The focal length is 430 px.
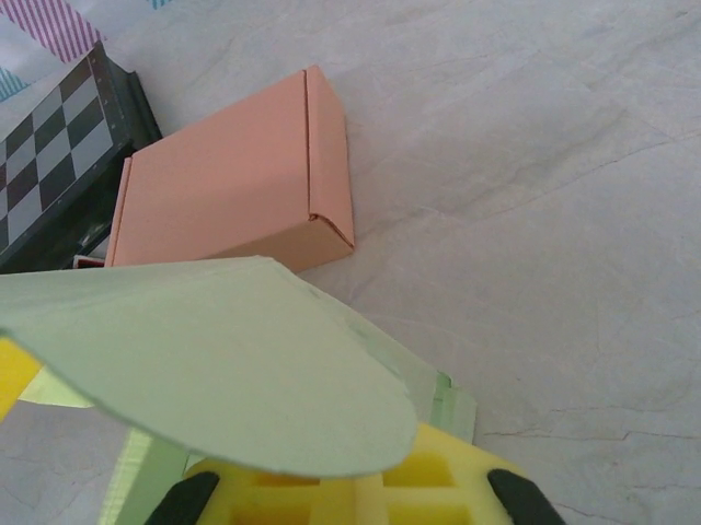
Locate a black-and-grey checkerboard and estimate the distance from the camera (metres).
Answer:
[55, 142], 0.367 metres

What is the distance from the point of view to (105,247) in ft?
1.136

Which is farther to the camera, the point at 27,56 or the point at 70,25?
the point at 27,56

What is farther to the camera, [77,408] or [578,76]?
[77,408]

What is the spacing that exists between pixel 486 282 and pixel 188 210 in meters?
0.166

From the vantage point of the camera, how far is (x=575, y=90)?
0.685ft

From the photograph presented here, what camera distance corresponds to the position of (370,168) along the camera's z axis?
0.250 metres

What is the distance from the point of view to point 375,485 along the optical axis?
0.060 m

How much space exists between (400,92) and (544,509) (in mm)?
247

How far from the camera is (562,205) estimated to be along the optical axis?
19.1 centimetres

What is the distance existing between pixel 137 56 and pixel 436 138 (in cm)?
37.7

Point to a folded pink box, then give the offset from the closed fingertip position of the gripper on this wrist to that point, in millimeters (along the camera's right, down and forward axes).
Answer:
(230, 186), offset (-64, -78, 143)

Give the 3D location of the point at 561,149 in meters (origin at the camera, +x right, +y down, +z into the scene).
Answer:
(0.102, -0.054, 0.201)

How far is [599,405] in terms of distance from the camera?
0.158m

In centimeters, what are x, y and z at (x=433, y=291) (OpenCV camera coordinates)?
(4.2, 1.3, 20.5)

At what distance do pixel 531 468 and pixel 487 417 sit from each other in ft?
0.077

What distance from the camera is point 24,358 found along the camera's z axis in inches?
6.03

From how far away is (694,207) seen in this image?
167 millimetres

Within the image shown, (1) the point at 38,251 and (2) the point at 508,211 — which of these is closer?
(2) the point at 508,211
